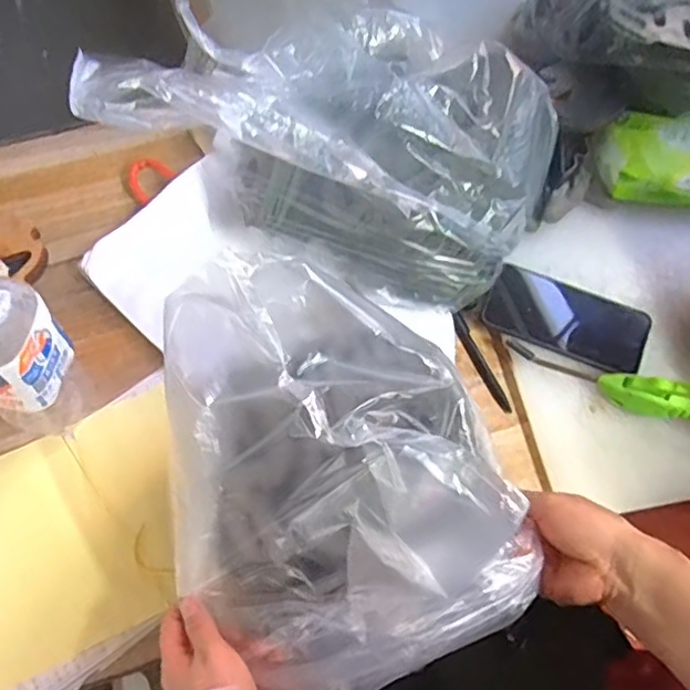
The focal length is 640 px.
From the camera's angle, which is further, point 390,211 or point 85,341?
point 85,341

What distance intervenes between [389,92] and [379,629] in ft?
1.36

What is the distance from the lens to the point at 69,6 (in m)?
1.64

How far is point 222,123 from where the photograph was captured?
0.53 m

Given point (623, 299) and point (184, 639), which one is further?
point (623, 299)

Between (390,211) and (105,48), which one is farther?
(105,48)

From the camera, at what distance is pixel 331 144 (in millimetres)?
555

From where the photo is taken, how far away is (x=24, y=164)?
718mm

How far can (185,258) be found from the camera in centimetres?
66.8

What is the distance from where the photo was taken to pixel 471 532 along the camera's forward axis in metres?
0.43

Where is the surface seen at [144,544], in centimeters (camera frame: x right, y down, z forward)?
(-18.3, 18.2, 56.7)

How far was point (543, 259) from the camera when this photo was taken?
26.99 inches

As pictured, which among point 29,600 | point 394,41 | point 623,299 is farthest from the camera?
point 623,299

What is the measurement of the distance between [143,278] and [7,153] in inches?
9.93

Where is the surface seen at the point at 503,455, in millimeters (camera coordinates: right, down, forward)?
(154, 108, 632)

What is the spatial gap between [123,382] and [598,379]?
1.533ft

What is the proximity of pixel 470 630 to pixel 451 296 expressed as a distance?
0.31m

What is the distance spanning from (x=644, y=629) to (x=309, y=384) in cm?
26.9

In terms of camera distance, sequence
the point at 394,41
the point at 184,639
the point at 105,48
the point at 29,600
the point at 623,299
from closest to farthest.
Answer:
the point at 184,639 → the point at 29,600 → the point at 394,41 → the point at 623,299 → the point at 105,48

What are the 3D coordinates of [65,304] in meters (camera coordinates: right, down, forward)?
(-0.289, -0.042, 0.647)

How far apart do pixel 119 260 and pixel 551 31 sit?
0.50m

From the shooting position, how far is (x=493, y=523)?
42.8 cm

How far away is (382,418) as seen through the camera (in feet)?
1.31
